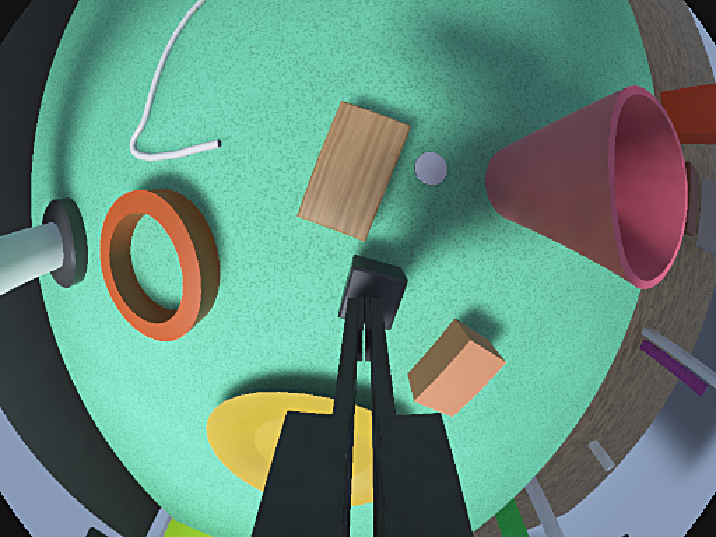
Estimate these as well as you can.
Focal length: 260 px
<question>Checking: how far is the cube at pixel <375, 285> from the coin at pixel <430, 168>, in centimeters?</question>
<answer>7.2 cm</answer>
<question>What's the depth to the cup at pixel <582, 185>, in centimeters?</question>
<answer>5.5 cm</answer>
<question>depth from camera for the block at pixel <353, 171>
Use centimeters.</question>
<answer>11.7 cm</answer>
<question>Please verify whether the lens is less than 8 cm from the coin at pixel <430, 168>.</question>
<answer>no</answer>
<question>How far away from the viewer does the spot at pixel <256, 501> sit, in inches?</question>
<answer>9.7 in</answer>
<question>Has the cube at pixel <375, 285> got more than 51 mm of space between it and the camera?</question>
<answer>yes</answer>
